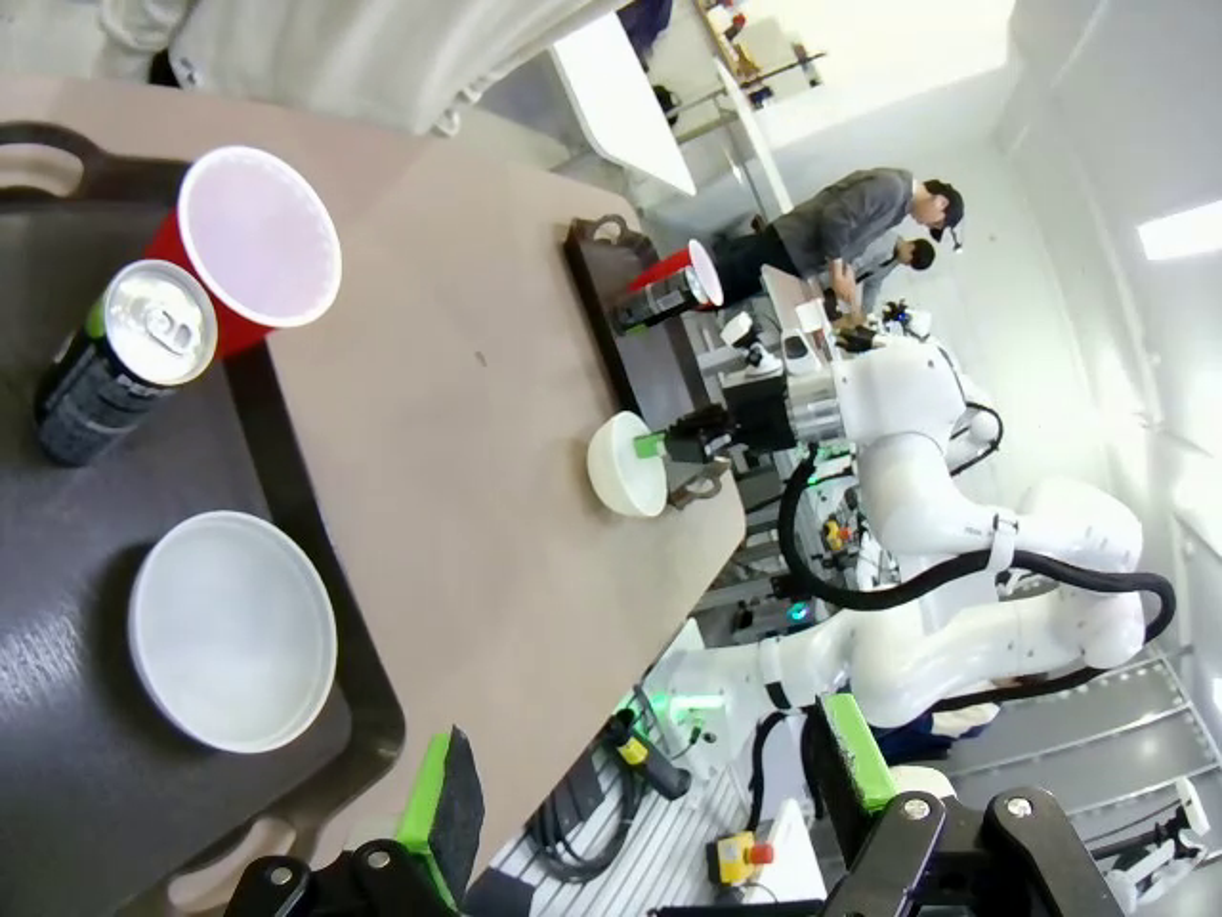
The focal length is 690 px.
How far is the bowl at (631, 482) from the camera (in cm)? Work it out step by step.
Physical size ≈ 11.1 cm
Opposite edges: (606, 423), (646, 516)
Size in the image = sqrt((646 - 606)^2 + (516 - 423)^2) = 101 px
Distance = focal length * physical size / size in the image = 690 * 11.1 / 101 = 75.8 cm
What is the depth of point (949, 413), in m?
0.571
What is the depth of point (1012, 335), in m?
3.778
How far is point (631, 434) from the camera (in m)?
0.772
